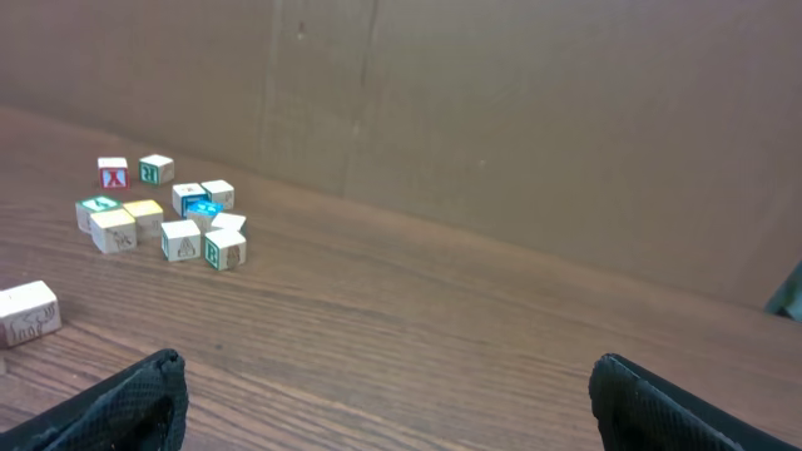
You're trying to reach the white acorn cube at [179, 231]. Move left or right? left
What's the z-distance of the white acorn cube at [179, 231] from the camera (meters)? Roughly is fine. Just the number. 0.41
